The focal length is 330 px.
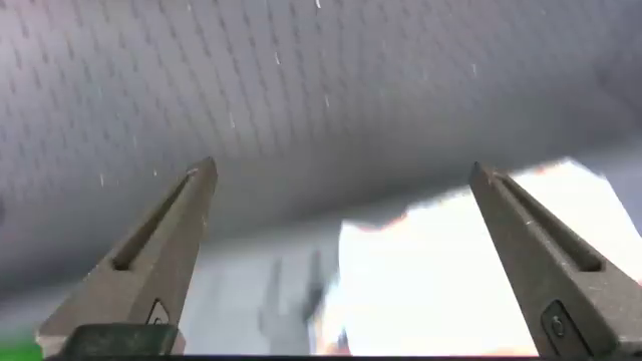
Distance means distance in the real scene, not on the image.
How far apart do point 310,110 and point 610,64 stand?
0.466 meters

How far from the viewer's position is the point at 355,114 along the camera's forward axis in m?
0.476

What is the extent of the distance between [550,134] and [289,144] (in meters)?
0.355

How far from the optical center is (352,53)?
1.374 feet

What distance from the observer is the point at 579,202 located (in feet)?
0.789

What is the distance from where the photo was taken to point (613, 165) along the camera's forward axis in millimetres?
394

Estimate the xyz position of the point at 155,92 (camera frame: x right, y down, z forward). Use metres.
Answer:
(-0.202, -0.117, 0.404)

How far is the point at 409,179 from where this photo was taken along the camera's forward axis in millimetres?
418

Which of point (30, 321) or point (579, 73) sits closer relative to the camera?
point (30, 321)

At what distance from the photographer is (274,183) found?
443 mm

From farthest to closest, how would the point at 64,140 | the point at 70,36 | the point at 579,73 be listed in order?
the point at 579,73, the point at 64,140, the point at 70,36

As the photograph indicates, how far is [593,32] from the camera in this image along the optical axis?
18.16 inches

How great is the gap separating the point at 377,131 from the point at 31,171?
477mm

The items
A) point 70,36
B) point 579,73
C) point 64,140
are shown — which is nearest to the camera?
point 70,36

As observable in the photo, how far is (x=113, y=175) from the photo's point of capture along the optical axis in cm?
46.9

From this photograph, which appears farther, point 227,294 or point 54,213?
point 54,213

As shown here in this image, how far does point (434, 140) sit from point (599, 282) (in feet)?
1.312

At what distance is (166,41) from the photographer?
1.207ft

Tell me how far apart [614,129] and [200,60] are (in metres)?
0.537

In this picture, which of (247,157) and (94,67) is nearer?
(94,67)

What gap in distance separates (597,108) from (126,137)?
2.128 feet

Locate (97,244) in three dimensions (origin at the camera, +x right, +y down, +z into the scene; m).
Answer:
(-0.278, 0.070, 0.411)

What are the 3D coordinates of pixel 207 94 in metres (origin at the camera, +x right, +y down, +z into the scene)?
(-0.144, -0.118, 0.418)
